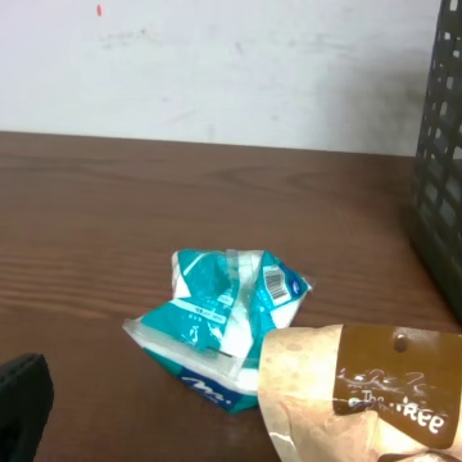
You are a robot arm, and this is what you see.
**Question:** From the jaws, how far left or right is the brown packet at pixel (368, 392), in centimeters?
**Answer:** Something like 6.7 cm to the right.

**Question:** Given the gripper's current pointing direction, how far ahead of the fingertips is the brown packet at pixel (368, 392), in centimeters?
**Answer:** Close to 9.5 cm.

